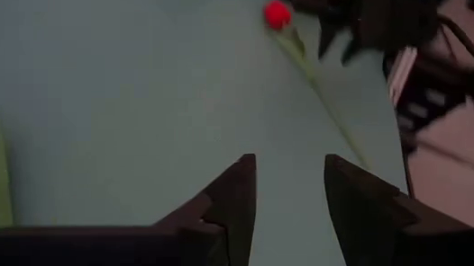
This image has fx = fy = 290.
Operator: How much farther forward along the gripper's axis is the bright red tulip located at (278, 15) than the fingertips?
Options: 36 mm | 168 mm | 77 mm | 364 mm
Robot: 364 mm
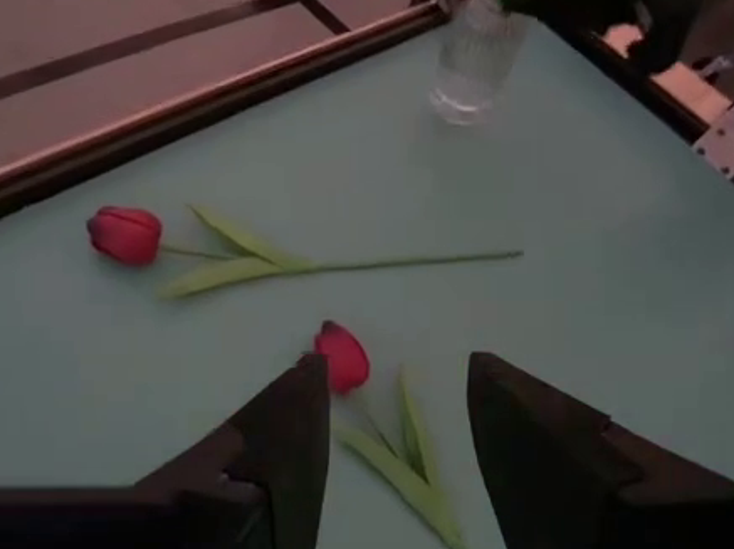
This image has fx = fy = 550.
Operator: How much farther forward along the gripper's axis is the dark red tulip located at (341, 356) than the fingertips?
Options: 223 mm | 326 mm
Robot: 223 mm
